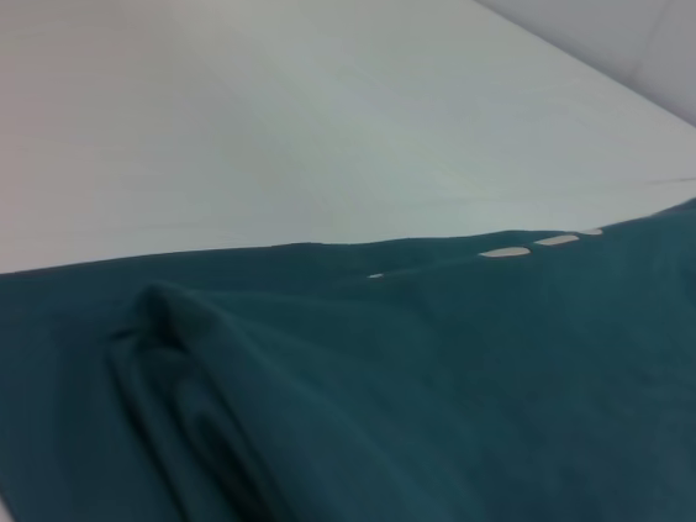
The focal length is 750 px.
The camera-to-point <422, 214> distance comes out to 47.0 centimeters.
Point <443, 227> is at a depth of 46.2 centimeters.
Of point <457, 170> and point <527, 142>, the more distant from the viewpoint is point <527, 142>.
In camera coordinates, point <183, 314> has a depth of 29.6 centimeters.
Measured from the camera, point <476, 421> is 31.0 centimeters away.
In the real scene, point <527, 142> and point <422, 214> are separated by 21.6 centimeters, point to point.
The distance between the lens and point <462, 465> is 28.5 centimeters.
